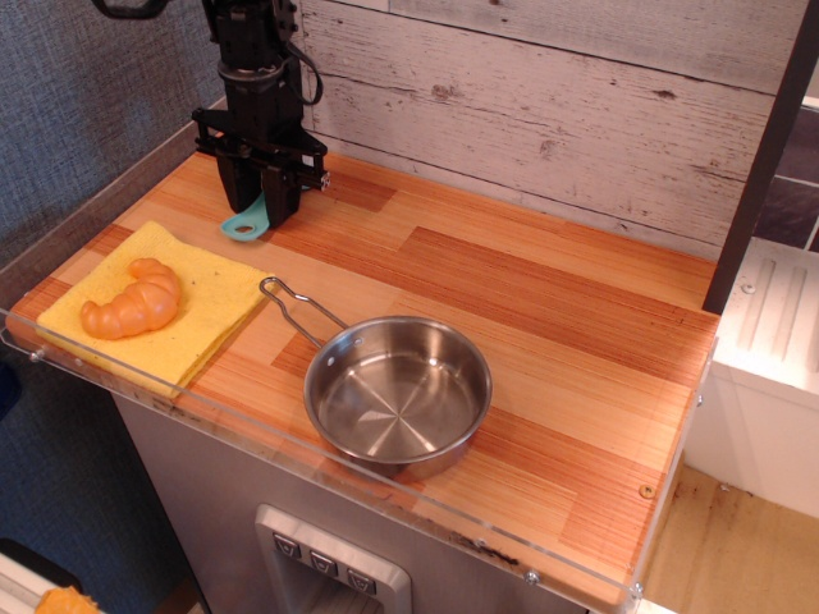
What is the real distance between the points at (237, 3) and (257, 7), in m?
0.014
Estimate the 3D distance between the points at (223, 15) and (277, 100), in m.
0.062
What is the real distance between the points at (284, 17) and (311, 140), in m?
0.075
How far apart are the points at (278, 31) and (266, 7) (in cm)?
1.6
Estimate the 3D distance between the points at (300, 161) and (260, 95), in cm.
5.3
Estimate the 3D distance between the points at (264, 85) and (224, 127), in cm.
5.0
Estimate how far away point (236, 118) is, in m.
0.497
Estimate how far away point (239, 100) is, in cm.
48.7
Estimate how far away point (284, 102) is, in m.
0.503
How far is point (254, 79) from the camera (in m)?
0.467
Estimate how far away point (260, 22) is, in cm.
45.1
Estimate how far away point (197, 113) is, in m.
0.523
